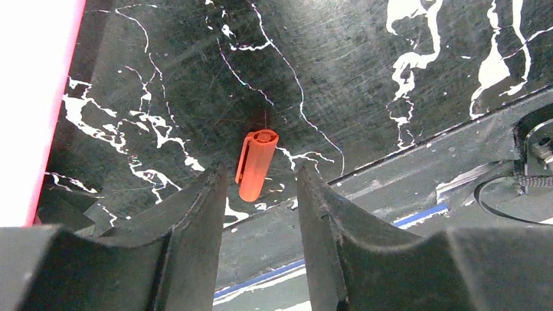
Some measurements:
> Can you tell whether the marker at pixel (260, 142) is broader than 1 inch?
No.
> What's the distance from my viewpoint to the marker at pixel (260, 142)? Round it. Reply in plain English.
I'd estimate 6 inches.
